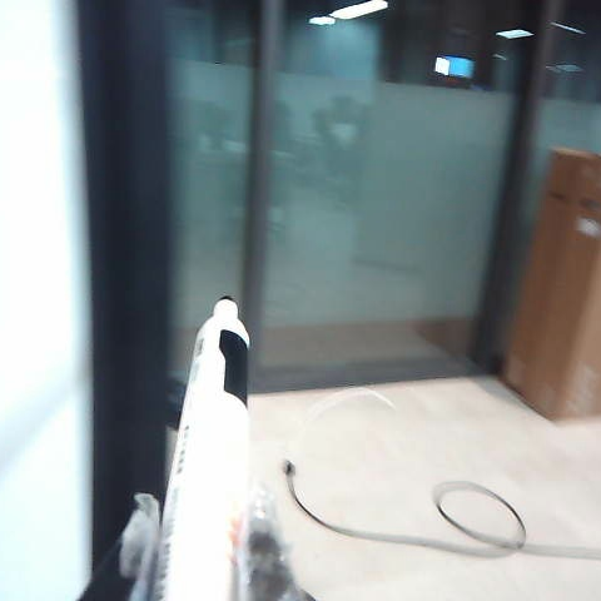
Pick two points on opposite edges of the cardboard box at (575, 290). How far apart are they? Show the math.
True span ≈ 92.1 cm
Edge pixels: (575, 177), (575, 415)
Span in the image = 415 - 177 = 238 px
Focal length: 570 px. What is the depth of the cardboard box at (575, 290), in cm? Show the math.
Distance from the camera = focal length · true span / span in the image = 570 · 92.1 / 238 = 220.6 cm
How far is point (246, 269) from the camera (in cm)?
202.1
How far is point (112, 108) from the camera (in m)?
0.197
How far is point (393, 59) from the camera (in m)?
1.969
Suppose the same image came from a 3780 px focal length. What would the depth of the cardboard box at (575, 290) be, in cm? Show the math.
Distance from the camera = focal length · true span / span in the image = 3780 · 92.1 / 238 = 1462.8 cm
